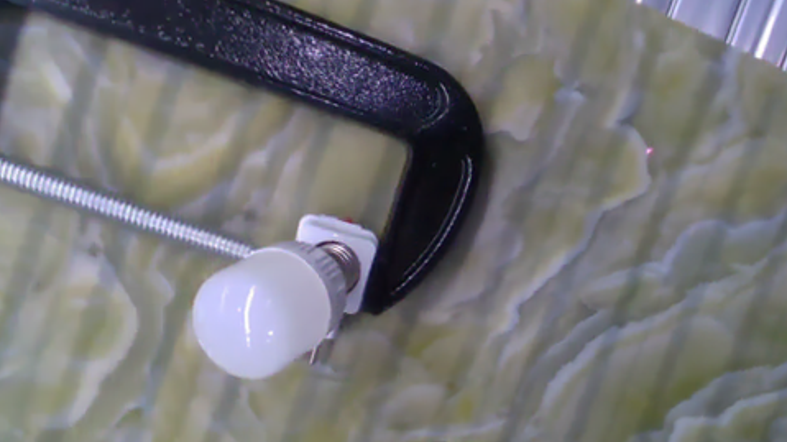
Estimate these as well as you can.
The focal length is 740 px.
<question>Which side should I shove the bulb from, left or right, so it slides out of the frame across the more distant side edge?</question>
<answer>left</answer>
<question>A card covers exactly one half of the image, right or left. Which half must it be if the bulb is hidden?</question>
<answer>left</answer>
